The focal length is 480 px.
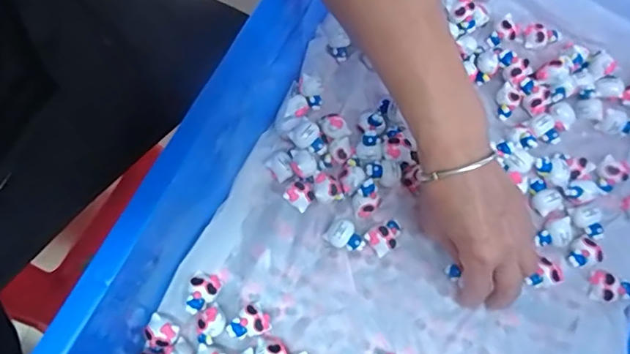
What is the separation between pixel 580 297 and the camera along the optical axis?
417 mm

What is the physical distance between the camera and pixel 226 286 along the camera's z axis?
418 mm

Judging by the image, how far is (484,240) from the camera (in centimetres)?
34.0

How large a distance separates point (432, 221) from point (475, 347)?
11.6 centimetres

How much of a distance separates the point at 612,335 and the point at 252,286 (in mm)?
301

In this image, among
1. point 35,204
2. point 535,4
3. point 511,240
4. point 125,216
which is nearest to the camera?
point 125,216

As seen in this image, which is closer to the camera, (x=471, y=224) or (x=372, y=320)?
(x=471, y=224)

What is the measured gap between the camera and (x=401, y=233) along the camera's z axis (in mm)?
431

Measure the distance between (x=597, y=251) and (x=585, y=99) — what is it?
152 mm

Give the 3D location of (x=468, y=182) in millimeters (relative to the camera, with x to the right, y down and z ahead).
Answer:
(108, 4, 341)

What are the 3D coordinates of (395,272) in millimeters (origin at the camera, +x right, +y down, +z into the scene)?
(70, 83, 421)

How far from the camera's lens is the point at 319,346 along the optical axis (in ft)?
1.30

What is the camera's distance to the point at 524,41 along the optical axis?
505 mm

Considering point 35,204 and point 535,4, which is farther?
point 535,4

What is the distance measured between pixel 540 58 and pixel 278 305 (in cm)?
37.1

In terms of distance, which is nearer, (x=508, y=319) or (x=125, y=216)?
(x=125, y=216)

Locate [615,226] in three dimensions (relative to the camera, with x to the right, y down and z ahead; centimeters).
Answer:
(27.5, 4.5, 44.3)

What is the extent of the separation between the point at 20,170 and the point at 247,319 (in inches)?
8.59

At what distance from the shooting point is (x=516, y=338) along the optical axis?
1.310 feet

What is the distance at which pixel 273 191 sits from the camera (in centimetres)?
44.4

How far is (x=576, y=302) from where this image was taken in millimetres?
413

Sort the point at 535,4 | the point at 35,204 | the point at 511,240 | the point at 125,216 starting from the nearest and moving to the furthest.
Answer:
1. the point at 125,216
2. the point at 511,240
3. the point at 35,204
4. the point at 535,4

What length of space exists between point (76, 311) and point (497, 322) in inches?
12.57
